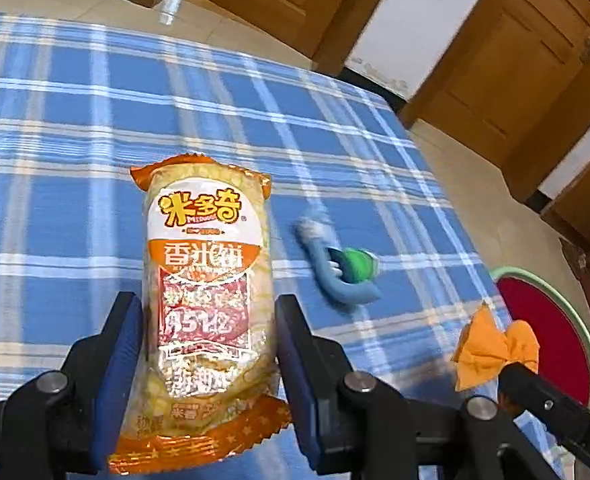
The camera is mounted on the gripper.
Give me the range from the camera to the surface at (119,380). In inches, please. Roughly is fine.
Depth: 3 inches.
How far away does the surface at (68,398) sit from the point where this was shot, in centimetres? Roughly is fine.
It's about 7 centimetres away.
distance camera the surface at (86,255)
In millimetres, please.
Its depth is about 188 millimetres.
